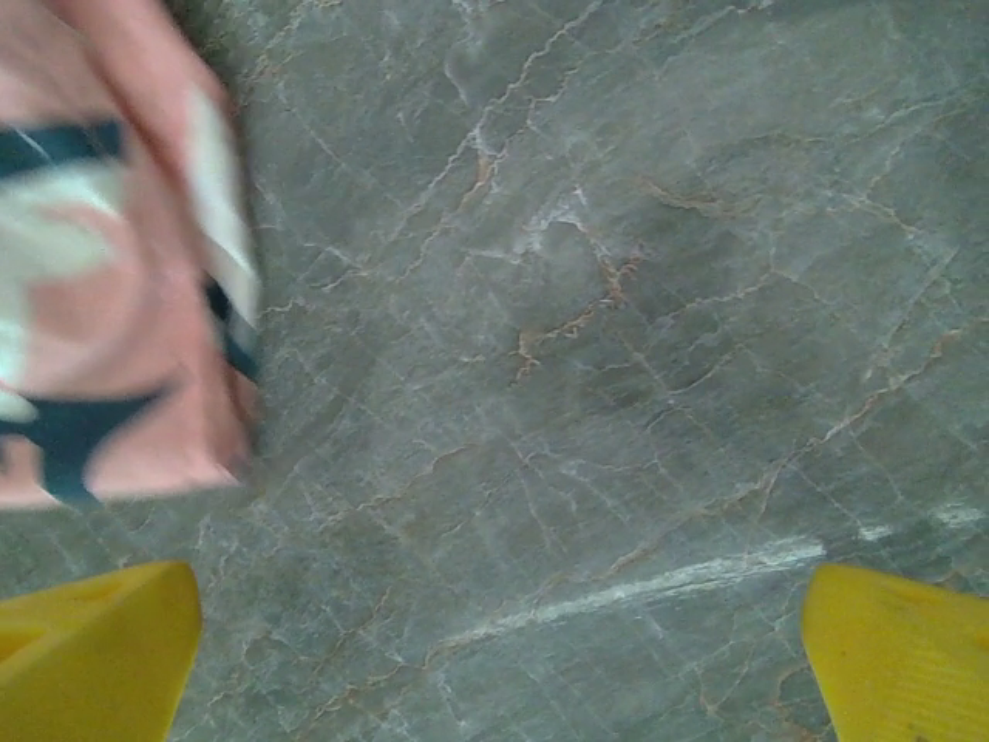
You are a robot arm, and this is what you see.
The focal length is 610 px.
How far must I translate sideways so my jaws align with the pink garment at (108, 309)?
Left: 11.7 cm
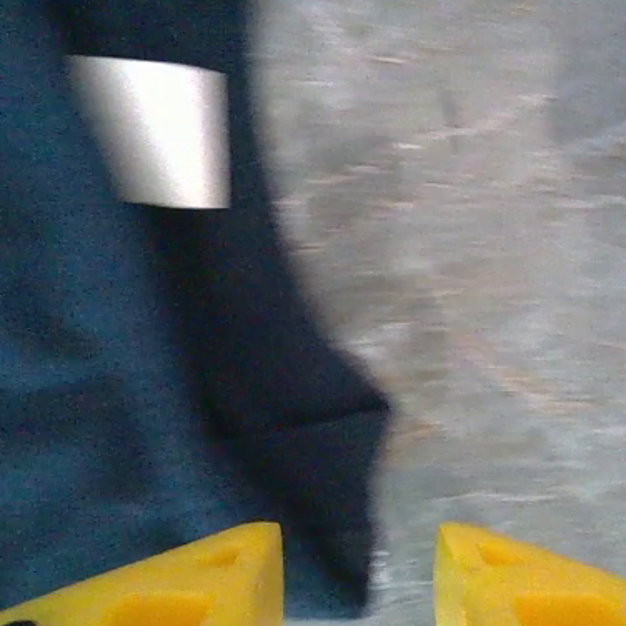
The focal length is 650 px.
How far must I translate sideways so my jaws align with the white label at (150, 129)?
Left: 4.0 cm
